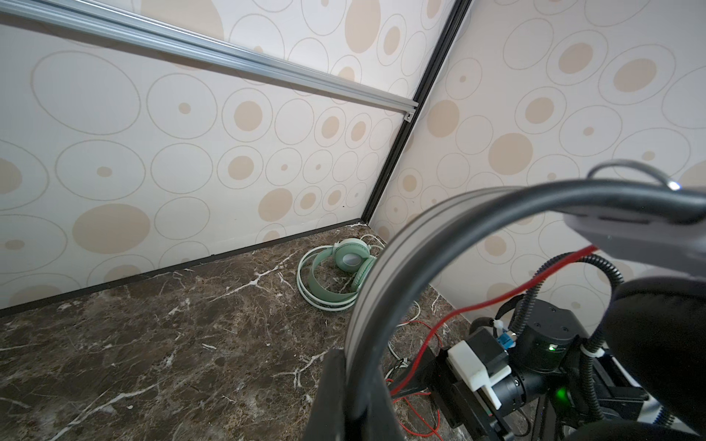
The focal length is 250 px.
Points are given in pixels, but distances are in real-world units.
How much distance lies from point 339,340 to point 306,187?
39.9cm

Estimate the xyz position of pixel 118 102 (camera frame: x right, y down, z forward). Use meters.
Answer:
(-0.340, -0.162, 0.362)

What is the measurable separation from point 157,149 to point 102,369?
1.097 feet

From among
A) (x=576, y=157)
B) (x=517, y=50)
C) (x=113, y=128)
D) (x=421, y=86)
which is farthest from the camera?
(x=421, y=86)

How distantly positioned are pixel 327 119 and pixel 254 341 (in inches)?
19.85

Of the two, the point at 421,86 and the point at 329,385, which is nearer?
the point at 329,385

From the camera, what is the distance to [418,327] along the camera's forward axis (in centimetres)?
66.4

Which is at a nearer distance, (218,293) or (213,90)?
(213,90)

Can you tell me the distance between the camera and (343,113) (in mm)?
656

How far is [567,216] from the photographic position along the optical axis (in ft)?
0.274

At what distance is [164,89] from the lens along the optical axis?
387mm

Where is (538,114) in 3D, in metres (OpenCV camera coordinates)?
(0.476, -0.251, 0.623)

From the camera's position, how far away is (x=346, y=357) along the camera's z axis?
7.6 cm

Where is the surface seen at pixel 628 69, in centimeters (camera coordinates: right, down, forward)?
(58.0, -29.4, 51.3)

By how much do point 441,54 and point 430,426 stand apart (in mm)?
883

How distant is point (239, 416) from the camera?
1.282 ft

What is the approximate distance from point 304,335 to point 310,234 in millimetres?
332

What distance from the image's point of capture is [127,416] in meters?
0.347

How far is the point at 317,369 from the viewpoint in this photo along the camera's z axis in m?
0.488

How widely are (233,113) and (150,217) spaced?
0.250m

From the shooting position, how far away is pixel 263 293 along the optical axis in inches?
22.58

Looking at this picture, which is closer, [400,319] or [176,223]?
[400,319]

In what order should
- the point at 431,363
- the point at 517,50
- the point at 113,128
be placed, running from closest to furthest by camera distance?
1. the point at 431,363
2. the point at 113,128
3. the point at 517,50
